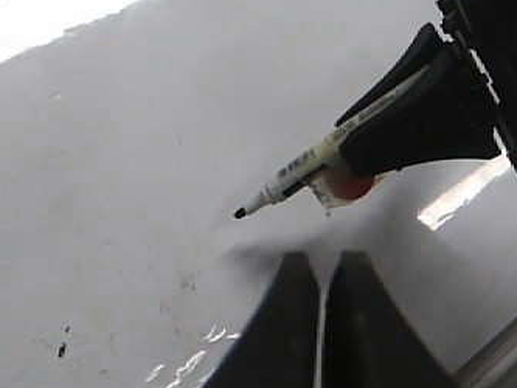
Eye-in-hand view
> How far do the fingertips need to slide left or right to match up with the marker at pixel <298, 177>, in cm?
Left: 0.8 cm
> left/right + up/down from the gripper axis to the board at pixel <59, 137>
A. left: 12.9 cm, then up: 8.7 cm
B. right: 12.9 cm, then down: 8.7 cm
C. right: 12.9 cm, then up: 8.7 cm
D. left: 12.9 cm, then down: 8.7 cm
D
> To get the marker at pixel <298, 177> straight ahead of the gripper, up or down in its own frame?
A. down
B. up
A
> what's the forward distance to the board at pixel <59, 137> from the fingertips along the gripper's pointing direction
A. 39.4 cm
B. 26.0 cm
B
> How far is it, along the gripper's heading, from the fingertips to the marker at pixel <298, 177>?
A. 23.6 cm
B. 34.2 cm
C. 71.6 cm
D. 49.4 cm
A
